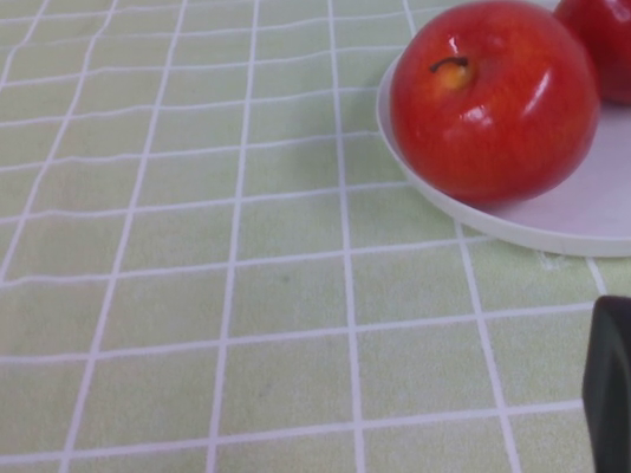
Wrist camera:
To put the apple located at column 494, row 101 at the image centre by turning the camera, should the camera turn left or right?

Right.

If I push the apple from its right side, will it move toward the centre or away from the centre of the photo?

Toward the centre.

